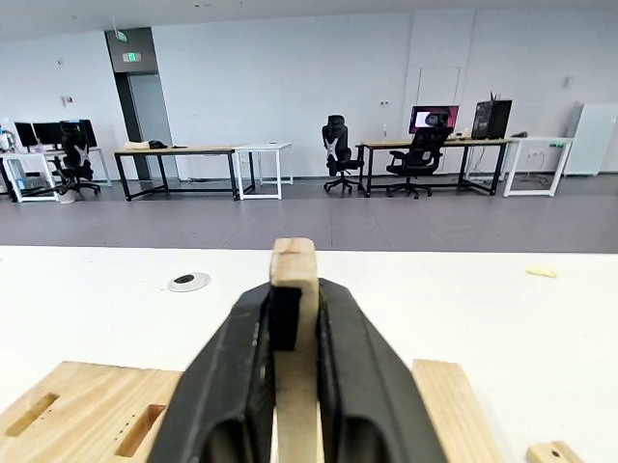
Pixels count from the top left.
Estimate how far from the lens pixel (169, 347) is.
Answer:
284 mm
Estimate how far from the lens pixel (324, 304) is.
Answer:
77 mm
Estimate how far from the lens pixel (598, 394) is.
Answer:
226 mm
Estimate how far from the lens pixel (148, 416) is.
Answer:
185 mm
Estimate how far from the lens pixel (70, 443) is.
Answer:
162 mm
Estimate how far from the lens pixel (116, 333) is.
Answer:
307 mm
